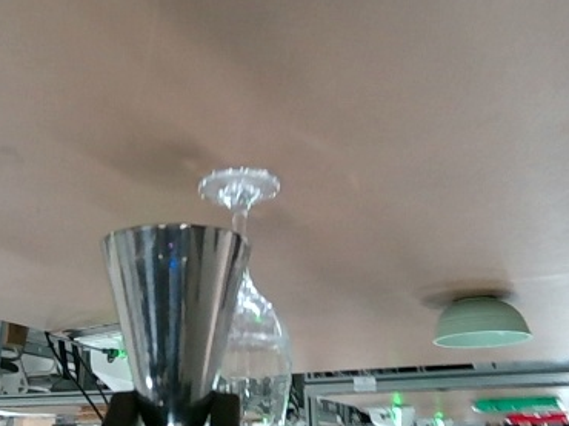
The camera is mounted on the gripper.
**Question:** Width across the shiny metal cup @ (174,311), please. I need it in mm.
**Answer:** 29 mm

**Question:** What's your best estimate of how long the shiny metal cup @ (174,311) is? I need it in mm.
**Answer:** 43 mm

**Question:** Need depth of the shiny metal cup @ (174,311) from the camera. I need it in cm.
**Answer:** 14.2 cm

